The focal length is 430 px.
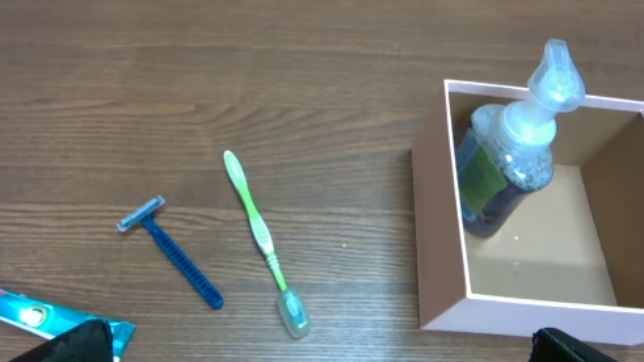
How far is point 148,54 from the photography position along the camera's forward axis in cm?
48.1

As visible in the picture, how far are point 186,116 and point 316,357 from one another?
10.62 inches

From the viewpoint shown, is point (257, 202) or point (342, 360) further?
point (257, 202)

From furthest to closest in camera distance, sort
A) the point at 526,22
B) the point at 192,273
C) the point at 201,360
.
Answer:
the point at 526,22, the point at 192,273, the point at 201,360

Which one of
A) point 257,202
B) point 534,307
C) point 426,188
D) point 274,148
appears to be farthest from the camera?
point 274,148

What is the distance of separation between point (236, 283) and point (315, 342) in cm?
8.2

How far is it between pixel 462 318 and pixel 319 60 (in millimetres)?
322

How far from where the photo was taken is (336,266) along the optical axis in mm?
372

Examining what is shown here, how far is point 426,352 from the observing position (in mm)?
342

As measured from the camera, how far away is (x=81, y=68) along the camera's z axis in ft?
1.52

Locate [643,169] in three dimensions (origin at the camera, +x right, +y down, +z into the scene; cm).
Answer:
(27.7, -1.0, 36.3)

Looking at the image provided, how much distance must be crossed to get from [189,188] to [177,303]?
0.11 m

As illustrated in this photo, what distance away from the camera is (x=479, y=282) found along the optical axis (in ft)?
1.23

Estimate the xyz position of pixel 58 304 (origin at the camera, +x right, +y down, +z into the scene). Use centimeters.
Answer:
(-20.5, 9.6, 32.7)

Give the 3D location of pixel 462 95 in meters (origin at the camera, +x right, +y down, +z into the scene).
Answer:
(0.119, -0.073, 0.362)

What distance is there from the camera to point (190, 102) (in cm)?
45.1

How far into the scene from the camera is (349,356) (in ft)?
1.10

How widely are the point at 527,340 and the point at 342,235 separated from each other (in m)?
0.18

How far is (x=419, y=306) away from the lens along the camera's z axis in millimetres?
359

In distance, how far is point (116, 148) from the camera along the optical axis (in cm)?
41.5

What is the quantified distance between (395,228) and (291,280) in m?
0.11

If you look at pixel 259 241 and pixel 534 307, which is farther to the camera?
pixel 259 241

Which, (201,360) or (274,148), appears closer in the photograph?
(201,360)
